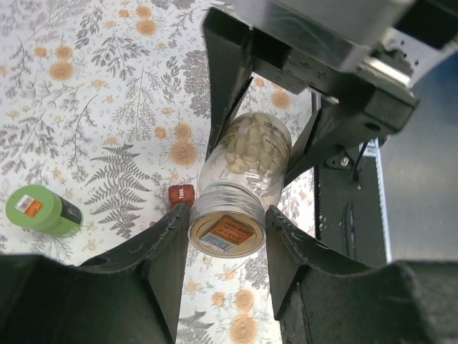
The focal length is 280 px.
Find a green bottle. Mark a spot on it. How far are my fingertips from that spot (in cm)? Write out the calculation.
Where the fingertips would meet: at (226, 210), depth ≈ 14.9 cm
Green bottle: at (36, 208), depth ≈ 31.4 cm
Forward = object depth − fingertip depth = 31.4 − 14.9 = 16.5 cm
Right of the fingertips ≈ -21.9 cm
Down from the fingertips ≈ 1.9 cm
Distance = √(forward² + right² + down²) = √(16.5² + (-21.9)² + 1.9²) = 27.5 cm
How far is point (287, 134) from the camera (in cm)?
20.1
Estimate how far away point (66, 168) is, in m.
0.44
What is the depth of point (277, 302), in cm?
10.9
